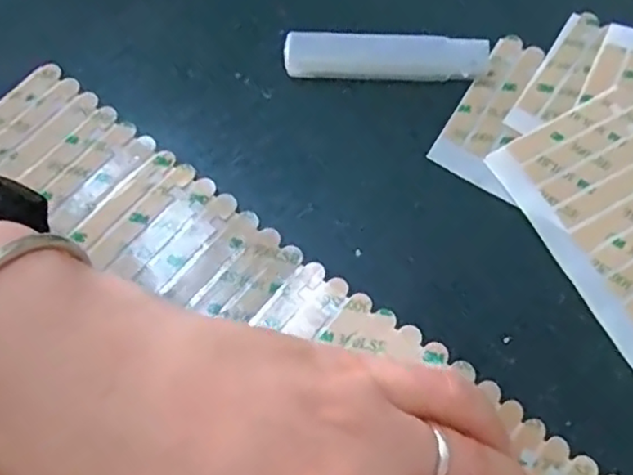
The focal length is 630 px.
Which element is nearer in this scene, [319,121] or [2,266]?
[2,266]

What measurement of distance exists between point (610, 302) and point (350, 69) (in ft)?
0.446

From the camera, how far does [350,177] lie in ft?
0.823

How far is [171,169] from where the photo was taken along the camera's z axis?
0.810 ft

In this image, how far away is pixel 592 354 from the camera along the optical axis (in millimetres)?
226

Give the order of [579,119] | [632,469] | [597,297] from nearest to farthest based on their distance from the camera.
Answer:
[632,469], [597,297], [579,119]

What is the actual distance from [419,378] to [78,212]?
5.64 inches

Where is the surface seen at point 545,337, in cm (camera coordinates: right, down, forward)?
(8.3, 3.6, 22.7)

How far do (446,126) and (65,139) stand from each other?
0.502 ft

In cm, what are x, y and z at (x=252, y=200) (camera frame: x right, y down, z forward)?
(-2.5, -1.4, 24.3)

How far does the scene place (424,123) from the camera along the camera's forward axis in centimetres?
26.0

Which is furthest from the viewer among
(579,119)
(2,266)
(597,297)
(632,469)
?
(579,119)

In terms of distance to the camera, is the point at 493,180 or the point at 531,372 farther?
the point at 493,180

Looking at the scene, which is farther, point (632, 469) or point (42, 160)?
point (42, 160)

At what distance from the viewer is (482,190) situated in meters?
0.249

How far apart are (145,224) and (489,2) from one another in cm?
22.7

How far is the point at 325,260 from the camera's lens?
236 mm

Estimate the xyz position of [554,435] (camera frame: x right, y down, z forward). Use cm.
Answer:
(8.2, 6.8, 21.4)

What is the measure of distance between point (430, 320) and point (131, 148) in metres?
0.134

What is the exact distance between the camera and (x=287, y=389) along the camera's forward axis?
0.530 ft

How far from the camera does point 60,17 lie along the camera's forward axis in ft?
1.211

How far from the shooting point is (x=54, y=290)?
6.34 inches

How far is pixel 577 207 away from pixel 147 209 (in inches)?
6.51
